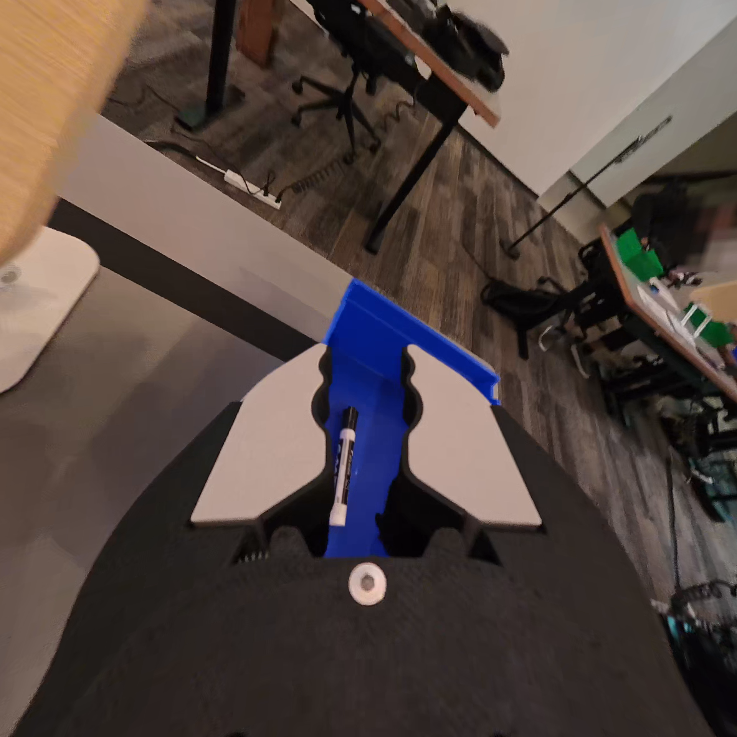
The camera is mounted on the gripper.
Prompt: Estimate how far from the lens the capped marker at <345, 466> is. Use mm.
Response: roughly 314 mm

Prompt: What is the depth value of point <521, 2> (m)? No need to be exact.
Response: roughly 2.77 m

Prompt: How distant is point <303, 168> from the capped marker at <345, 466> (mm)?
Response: roughly 1979 mm

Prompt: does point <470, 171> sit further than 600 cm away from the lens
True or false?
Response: false

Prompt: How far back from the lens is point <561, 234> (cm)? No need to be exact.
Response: roughly 397 cm

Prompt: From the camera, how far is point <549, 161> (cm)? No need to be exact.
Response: roughly 367 cm

